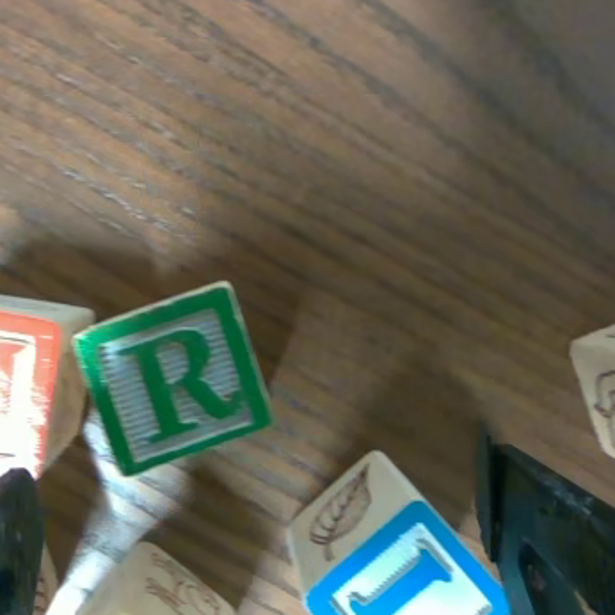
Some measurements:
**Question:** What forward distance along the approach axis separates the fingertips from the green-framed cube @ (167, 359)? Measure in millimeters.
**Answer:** ~19 millimeters

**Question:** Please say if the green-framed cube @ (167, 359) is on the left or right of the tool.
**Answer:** left

